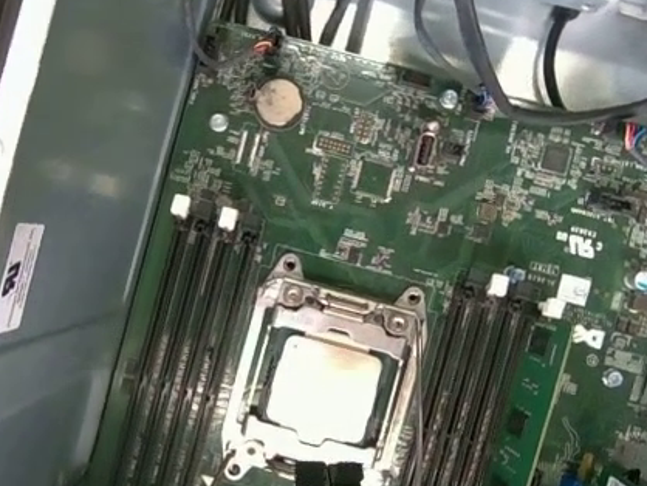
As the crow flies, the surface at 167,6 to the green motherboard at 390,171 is 11 centimeters.
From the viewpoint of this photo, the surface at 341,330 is 26 centimeters away.
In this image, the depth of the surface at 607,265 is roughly 27 centimeters.
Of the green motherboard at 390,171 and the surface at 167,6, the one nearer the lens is the surface at 167,6.
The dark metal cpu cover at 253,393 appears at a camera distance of 26 centimeters.
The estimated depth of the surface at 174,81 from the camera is 25 centimeters.
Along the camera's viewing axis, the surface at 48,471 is 23 centimeters out.
